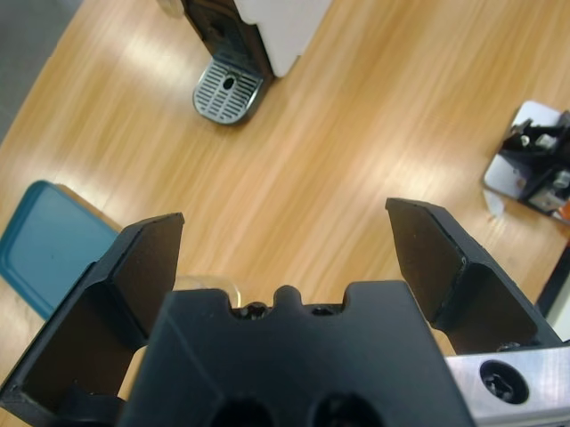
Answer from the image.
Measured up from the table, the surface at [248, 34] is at 3.5 in.
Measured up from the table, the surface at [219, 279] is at 0.0 in.
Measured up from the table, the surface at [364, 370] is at 11.0 in.
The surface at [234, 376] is 11.1 in above the table.
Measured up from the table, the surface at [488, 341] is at 9.5 in.
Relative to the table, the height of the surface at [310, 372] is 11.0 in.
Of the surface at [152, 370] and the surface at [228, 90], the surface at [152, 370] is higher.
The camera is 12.8 in above the table.
